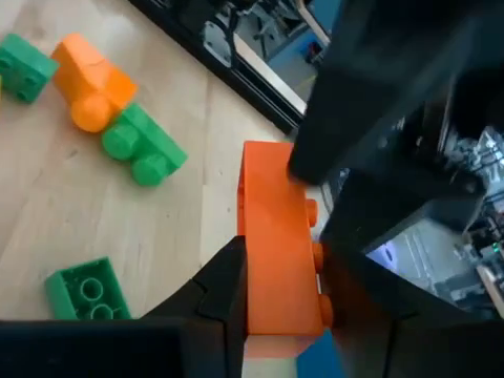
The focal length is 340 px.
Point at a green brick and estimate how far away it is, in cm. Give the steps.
Position in the image: (24, 67)
Endpoints: (5, 91), (35, 48)
Size in the image = sqrt((35 - 5)^2 + (91 - 48)^2) = 52 px
Real size ≈ 3.5 cm
Depth = focal length * real size / size in the image = 340 * 3.5 / 52 = 22.9 cm
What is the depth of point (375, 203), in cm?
15.2
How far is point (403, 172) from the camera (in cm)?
16.0
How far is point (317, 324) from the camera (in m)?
0.084
